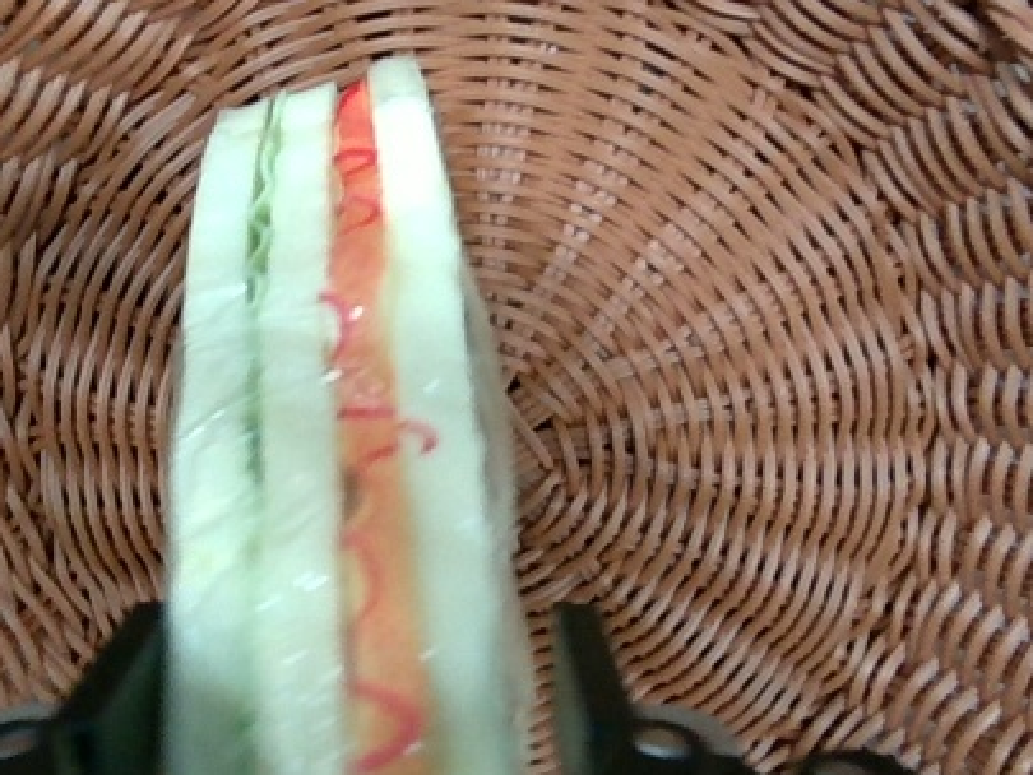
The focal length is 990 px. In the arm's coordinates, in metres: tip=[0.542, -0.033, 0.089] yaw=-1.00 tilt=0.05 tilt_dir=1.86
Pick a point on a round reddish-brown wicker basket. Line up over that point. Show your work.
Round reddish-brown wicker basket: pixel (837, 228)
Spot straight below the gripper: (372, 646)
Error right in the image ≈ 0.098 m
Error up in the image ≈ 0.065 m
Image right, in the arm's axes = (cos(yaw), sin(yaw)) = (cos(-1.00), sin(-1.00)) = (0.540, -0.841)
Image up, in the arm's axes = (-sin(yaw), cos(yaw)) = (0.841, 0.540)
Move = error right · image right + error up · image up = 0.098 · (0.540, -0.841) + 0.065 · (0.841, 0.540) = (0.108, -0.047) m
Target = tip + move = (0.542, -0.033) + (0.108, -0.047) = (0.650, -0.080) m
Distance to move = √(0.108² + (-0.047)²) = 0.118 m
Lined up before moving (within 0.02 m)? 0.118 ≥ 0.02, so no
